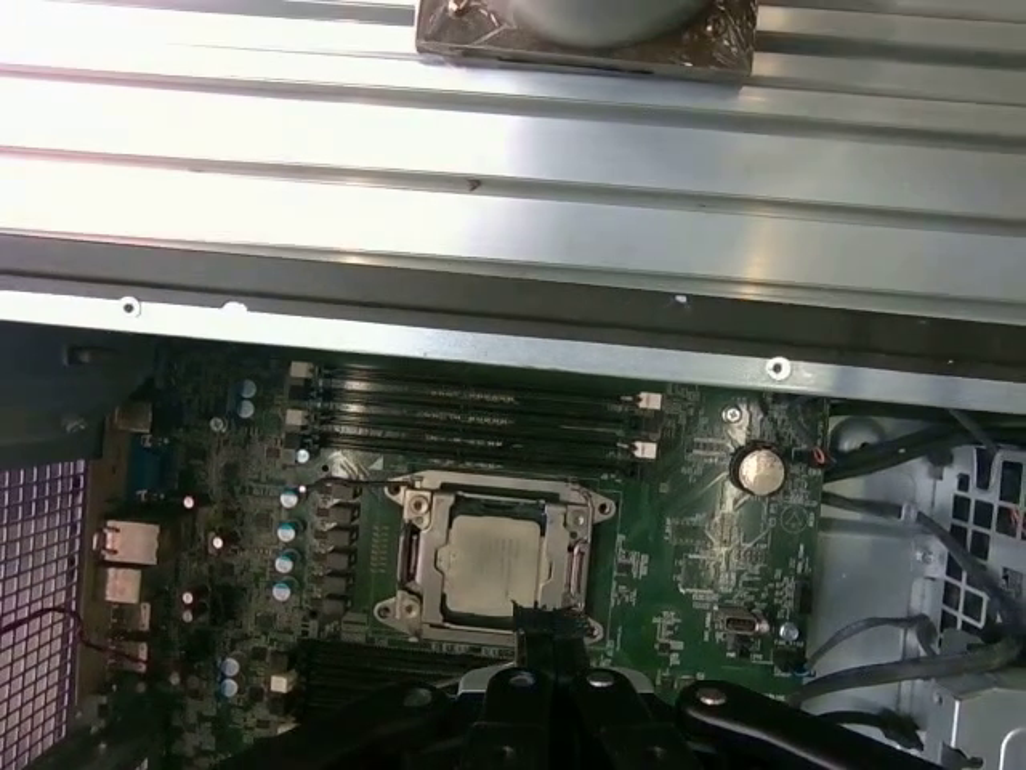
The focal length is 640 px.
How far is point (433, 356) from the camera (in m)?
0.136
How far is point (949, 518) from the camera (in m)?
0.291
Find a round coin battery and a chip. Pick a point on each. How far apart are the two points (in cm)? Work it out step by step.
Round coin battery: pixel (757, 469), depth ≈ 27.9 cm
Chip: pixel (494, 568), depth ≈ 28.0 cm
Offset across the image ≈ 12.4 cm
Depth offset = 28.0 - 27.9 = 0.1 cm
Total distance = √(offset across the image² + depth offset²) = √(12.4² + 0.1²) = 12.4 cm
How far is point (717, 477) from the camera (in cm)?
28.5
